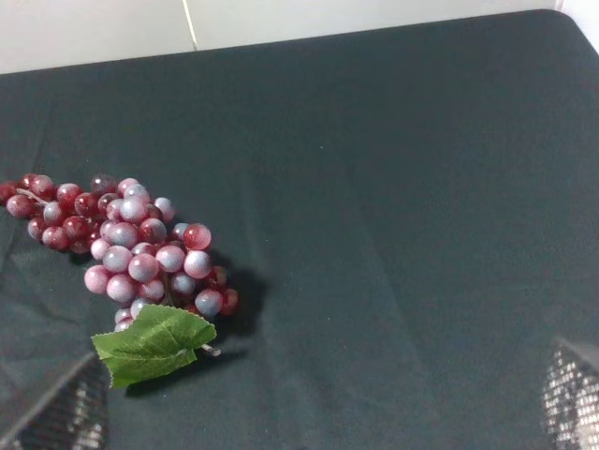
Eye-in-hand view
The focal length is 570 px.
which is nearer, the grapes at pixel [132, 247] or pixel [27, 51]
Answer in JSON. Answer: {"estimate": "grapes at pixel [132, 247]"}
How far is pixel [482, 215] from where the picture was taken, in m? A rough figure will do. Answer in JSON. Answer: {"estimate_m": 0.46}
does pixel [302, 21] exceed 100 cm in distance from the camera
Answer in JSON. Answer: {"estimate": false}
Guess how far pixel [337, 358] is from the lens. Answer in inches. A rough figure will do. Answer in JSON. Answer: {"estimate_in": 15}
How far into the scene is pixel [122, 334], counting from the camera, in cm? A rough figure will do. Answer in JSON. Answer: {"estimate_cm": 37}
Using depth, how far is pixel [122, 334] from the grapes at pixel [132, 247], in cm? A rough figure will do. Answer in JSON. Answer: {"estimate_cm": 7}
